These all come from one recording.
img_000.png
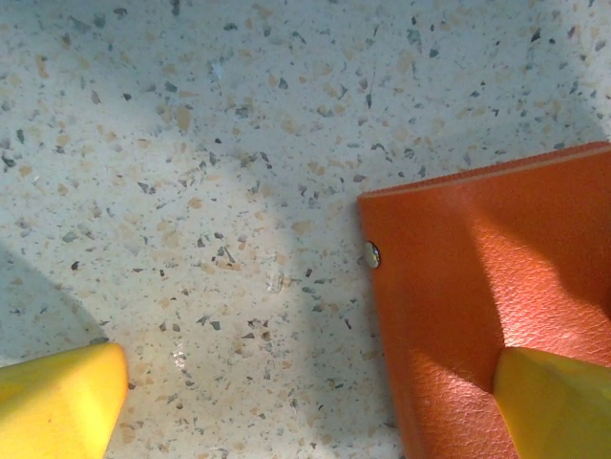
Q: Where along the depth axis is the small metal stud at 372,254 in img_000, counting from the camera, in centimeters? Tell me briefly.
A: Roughly 8.7 centimetres from the viewpoint.
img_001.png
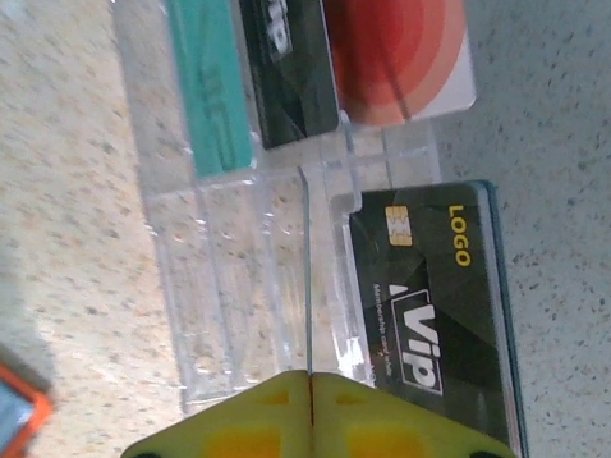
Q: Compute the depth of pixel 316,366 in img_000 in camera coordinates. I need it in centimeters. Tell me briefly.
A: Pixel 316,366 in img_000 sits about 9.8 centimetres away.
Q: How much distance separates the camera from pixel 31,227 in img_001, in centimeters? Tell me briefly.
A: Depth: 22.4 centimetres.
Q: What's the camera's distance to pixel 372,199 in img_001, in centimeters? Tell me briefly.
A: 14.7 centimetres, roughly.
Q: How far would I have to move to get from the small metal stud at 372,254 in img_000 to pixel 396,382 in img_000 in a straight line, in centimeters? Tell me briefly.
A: My estimate is 3.3 centimetres.
